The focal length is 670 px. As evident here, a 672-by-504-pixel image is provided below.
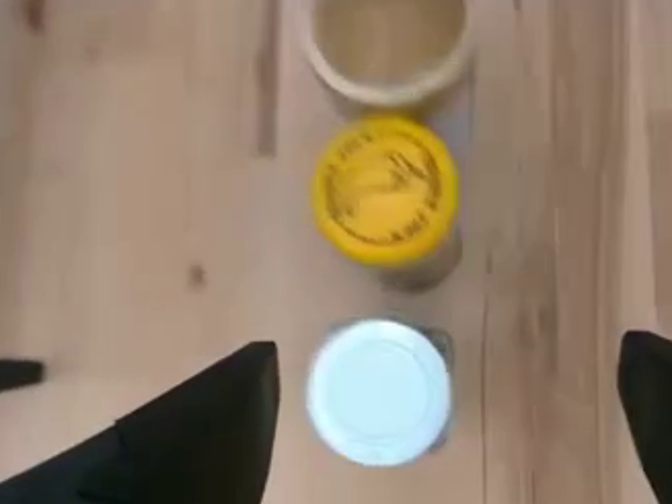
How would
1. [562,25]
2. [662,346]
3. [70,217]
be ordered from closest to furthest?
[662,346], [562,25], [70,217]

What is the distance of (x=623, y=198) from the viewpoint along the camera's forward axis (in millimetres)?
306

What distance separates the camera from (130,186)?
349mm

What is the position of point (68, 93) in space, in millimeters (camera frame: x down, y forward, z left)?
(-84, 362, 140)

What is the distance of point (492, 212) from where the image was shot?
31.6cm

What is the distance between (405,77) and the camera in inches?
8.53

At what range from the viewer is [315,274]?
32.6 cm

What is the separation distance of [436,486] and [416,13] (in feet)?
0.67

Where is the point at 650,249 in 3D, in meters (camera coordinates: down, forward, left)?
(-0.001, 0.301, -0.147)

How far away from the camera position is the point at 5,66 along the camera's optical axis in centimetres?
37.1

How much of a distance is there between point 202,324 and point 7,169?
13.6 centimetres

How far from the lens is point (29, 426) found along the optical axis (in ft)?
1.11

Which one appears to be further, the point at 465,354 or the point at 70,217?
the point at 70,217

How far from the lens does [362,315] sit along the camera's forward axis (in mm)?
319

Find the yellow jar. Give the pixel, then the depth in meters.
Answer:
[383, 192], 0.213 meters

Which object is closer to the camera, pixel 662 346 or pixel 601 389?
pixel 662 346

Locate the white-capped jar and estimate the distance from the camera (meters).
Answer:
(379, 393), 0.207 meters

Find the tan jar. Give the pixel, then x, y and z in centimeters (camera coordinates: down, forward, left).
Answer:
(389, 23), at (-7.6, 22.2, -1.8)

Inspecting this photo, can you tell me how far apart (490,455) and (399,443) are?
0.377 ft

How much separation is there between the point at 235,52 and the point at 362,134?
15.9 centimetres
